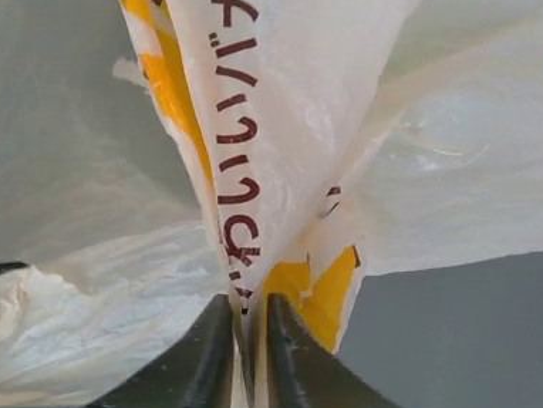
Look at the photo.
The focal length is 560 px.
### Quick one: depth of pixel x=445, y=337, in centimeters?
Roughly 34.3cm.

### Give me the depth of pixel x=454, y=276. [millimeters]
Looks like 332mm.

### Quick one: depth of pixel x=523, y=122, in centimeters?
27.3cm or so.

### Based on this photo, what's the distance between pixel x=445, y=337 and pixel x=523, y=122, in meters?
It comes to 0.142m.

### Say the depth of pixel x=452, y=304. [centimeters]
It's 33.7cm away.

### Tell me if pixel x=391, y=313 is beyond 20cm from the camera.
yes

